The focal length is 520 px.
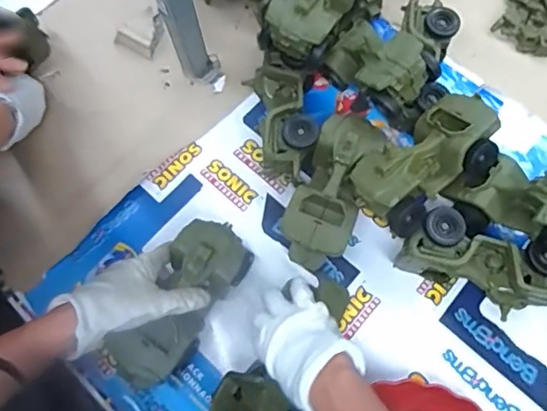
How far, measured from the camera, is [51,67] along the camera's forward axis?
746mm

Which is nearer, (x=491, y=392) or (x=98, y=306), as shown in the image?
(x=98, y=306)

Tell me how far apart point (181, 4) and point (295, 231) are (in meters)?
0.29

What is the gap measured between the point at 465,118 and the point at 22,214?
0.56 meters

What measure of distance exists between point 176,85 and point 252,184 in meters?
0.19

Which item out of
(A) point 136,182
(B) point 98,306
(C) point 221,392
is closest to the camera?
(B) point 98,306

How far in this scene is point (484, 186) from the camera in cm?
58.6

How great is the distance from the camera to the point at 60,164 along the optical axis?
71.4 cm

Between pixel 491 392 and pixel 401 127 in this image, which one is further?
pixel 401 127

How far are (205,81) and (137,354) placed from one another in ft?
1.22

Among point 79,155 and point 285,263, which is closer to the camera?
point 285,263

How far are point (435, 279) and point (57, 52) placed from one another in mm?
605

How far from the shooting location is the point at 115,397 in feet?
2.00

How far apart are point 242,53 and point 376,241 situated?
32.5 centimetres

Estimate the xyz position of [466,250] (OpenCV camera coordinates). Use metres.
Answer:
(0.212, 0.048, 0.577)

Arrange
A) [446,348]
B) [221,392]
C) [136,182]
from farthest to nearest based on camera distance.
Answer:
1. [136,182]
2. [446,348]
3. [221,392]

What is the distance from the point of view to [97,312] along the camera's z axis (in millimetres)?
502

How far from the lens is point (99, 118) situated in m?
0.73

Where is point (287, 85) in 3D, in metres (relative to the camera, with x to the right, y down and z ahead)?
(0.019, -0.154, 0.659)

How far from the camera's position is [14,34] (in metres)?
0.66

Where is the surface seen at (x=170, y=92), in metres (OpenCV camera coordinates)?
(-0.144, -0.160, 0.733)

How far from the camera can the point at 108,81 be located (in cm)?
74.3

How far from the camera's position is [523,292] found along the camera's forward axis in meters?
0.56
